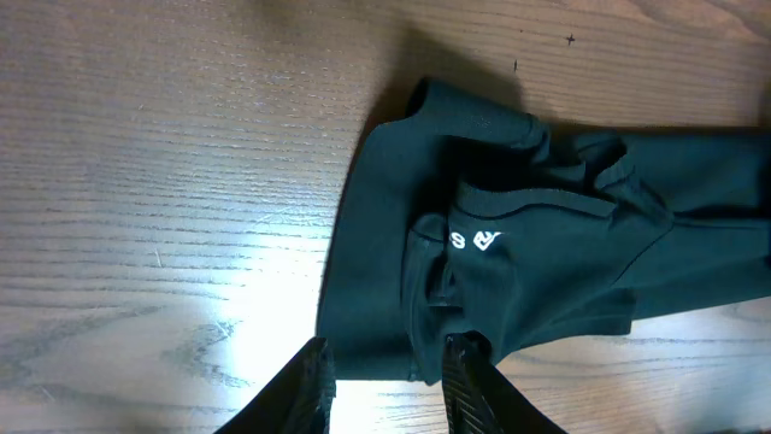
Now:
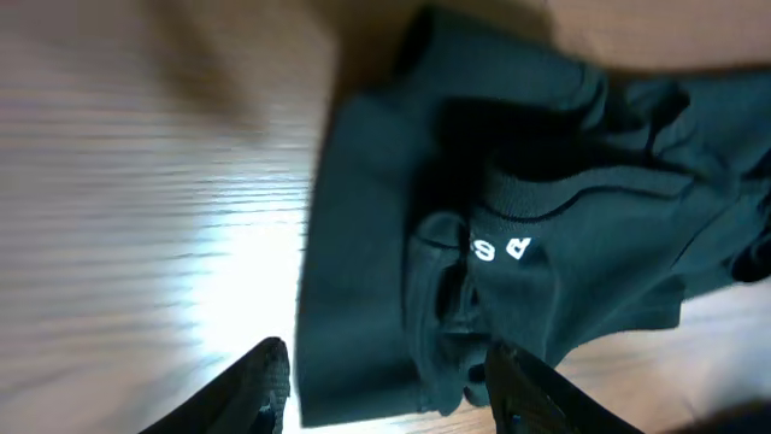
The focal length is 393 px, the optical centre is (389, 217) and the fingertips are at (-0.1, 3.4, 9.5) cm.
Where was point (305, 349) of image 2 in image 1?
[326, 317]
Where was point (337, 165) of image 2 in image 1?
[361, 177]
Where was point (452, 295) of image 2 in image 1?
[436, 278]
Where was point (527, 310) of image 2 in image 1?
[491, 294]
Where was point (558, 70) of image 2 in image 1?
[513, 121]
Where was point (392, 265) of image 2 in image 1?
[395, 255]
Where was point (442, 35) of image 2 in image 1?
[431, 94]
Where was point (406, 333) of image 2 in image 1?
[402, 309]
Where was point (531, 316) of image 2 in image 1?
[495, 300]
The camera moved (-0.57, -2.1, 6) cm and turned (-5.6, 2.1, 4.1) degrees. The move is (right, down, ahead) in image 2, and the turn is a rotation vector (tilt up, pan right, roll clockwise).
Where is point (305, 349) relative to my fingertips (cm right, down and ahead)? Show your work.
Match in image 1: (326, 317)
Lens distortion: small
Corrected for the turn = (326, 317) rotated by (5.6, -2.1, -4.1) degrees = (318, 282)
Shift in y = 282 - 349 = -67 px
Pixels from centre = 282 - 217 = 65 px
Depth = (focal length * move down - pixels from centre * move ahead) / shift = (393 * (-2.1) - 65 * 6) / (-67) = (-825.3 - 390) / (-67) = -1215.3 / (-67) = 18.1 cm
Right of the camera = (x - centre x) * depth / focal length = (305 - 389) * 18.1 / 393 = -3.9 cm
Down from the camera = (y - centre y) * depth / focal length = (349 - 217) * 18.1 / 393 = 6.1 cm
Offset = (right, down, depth) - fingertips = (-3.9, 6.1, 18.1) - (-0.1, 3.4, 9.5) = (-3.8, 2.7, 8.6) cm
Between the fingers? no
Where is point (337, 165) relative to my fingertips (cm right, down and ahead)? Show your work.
Match in image 1: (361, 177)
Lens distortion: small
Corrected for the turn = (361, 177) rotated by (5.6, -2.1, -4.1) degrees = (342, 140)
Shift in y = 140 - 165 = -25 px
Pixels from centre = 140 - 217 = -77 px
Depth = (focal length * move down - pixels from centre * move ahead) / shift = (393 * (-2.1) - (-77) * 6) / (-25) = (-825.3 - (-462)) / (-25) = -363.3 / (-25) = 14.5 cm
Right of the camera = (x - centre x) * depth / focal length = (337 - 389) * 14.5 / 393 = -1.9 cm
Down from the camera = (y - centre y) * depth / focal length = (165 - 217) * 14.5 / 393 = -1.9 cm
Offset = (right, down, depth) - fingertips = (-1.9, -1.9, 14.5) - (-0.1, 3.4, 9.5) = (-1.8, -5.3, 5.0) cm
Between the fingers? no
